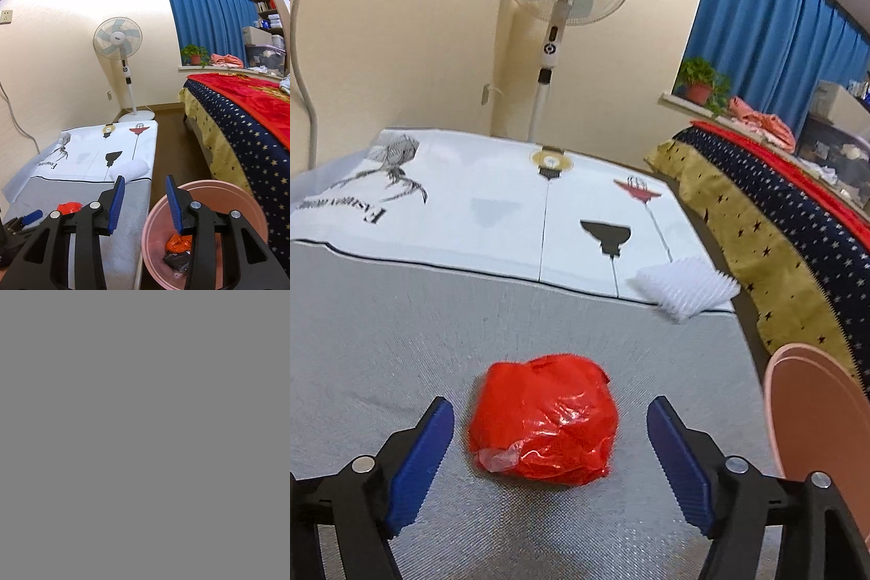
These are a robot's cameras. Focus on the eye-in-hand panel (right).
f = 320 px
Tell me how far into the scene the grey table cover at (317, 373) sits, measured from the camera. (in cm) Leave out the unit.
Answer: 15.4
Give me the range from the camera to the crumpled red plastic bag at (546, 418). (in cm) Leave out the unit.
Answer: 14.3
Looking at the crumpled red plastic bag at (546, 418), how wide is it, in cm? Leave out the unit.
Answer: 7.1
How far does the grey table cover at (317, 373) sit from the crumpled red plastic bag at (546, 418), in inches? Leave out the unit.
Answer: 5.5
